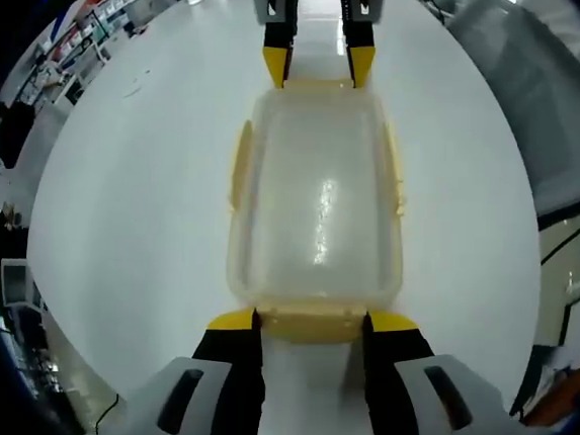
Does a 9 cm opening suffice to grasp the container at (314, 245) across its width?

no

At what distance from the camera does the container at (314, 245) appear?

Around 135 mm.

